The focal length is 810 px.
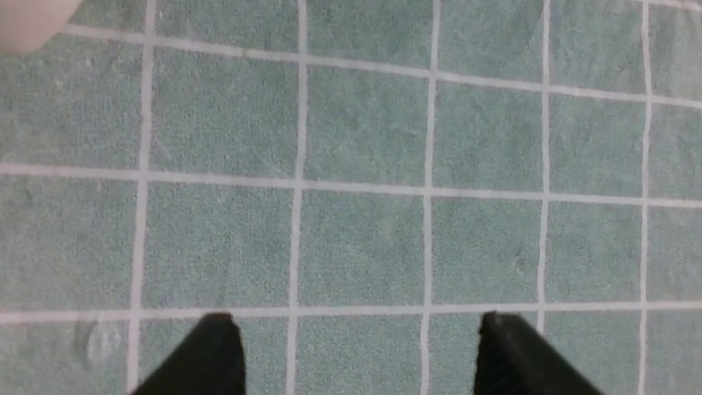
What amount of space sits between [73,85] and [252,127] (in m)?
0.05

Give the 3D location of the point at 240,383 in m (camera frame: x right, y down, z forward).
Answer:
(-0.015, 0.025, 0.108)

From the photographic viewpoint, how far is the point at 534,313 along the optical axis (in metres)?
0.29

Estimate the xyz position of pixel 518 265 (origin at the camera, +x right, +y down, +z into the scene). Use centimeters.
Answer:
(6.0, 2.4, 28.8)

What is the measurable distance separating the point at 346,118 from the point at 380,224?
0.119 ft

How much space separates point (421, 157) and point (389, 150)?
12 millimetres

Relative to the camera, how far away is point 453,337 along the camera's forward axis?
0.907ft

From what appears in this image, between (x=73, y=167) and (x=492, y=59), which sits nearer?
(x=73, y=167)

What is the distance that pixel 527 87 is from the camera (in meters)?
0.29

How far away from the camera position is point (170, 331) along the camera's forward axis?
0.24 meters

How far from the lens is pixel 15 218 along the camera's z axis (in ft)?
0.72

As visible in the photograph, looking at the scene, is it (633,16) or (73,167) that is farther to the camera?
(633,16)

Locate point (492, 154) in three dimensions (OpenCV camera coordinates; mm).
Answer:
(50, -15, 283)

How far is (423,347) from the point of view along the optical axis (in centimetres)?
27.1

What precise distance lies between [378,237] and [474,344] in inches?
2.07

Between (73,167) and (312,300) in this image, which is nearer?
(73,167)

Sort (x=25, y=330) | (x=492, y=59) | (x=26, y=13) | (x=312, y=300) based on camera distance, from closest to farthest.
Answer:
(x=26, y=13), (x=25, y=330), (x=312, y=300), (x=492, y=59)

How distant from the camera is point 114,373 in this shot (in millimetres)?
229

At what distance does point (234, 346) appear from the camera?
10.3 cm

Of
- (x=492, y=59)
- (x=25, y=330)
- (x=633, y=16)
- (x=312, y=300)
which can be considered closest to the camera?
(x=25, y=330)

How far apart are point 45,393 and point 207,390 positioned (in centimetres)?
15.0

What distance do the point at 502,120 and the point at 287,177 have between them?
3.30 inches

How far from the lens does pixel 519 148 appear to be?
28.8 centimetres
